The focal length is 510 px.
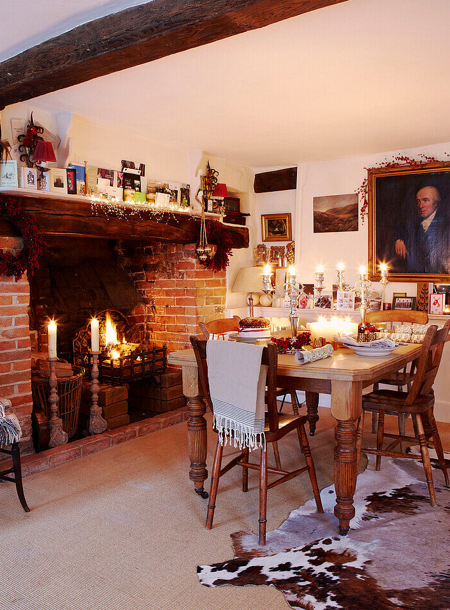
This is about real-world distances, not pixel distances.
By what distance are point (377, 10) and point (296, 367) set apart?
1644 mm

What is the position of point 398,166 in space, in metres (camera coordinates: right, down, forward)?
(1.60, -1.28, 4.68)

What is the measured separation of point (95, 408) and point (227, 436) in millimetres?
1604

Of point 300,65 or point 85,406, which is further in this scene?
point 85,406

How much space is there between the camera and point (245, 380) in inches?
94.1

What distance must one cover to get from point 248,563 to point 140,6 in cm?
246

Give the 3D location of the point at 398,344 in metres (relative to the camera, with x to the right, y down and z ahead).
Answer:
(1.06, 0.24, 3.11)

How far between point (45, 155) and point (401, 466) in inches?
122

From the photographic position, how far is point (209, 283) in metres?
5.00

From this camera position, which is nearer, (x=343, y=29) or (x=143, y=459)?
(x=343, y=29)

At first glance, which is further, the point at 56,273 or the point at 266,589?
the point at 56,273

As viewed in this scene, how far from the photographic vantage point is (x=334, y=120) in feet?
12.4

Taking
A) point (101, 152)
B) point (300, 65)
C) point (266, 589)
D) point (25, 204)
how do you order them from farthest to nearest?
point (101, 152) → point (25, 204) → point (300, 65) → point (266, 589)

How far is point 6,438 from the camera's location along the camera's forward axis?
8.73 feet

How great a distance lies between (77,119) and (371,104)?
6.89 feet

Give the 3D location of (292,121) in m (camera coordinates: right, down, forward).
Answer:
(0.51, -1.38, 3.81)

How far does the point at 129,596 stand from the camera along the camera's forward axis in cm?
203

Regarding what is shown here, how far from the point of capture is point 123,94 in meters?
3.24

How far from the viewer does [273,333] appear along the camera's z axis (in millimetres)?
3404

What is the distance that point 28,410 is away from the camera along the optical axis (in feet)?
11.3

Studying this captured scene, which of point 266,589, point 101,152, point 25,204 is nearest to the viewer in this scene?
point 266,589

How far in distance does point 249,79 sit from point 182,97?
0.52m

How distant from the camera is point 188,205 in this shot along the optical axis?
15.3 feet
